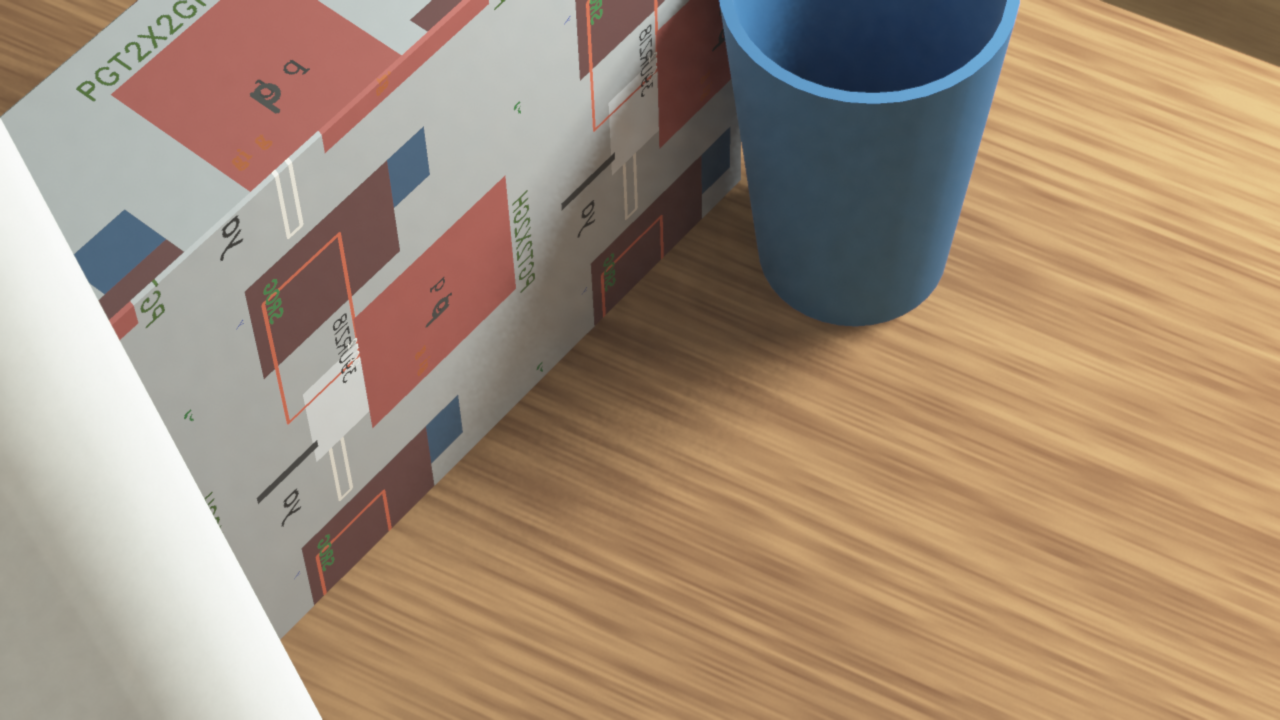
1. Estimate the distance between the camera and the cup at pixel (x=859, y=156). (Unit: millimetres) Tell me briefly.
The depth is 716 millimetres.
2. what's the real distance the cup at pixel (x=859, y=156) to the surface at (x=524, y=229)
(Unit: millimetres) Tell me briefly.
roughly 80 millimetres
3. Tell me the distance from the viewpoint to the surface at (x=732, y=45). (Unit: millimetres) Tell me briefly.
The surface at (x=732, y=45) sits about 713 millimetres away.
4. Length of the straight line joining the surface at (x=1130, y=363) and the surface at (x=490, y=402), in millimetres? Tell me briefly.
I'd say 162 millimetres.
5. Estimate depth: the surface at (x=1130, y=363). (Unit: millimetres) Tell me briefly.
The surface at (x=1130, y=363) sits about 780 millimetres away.
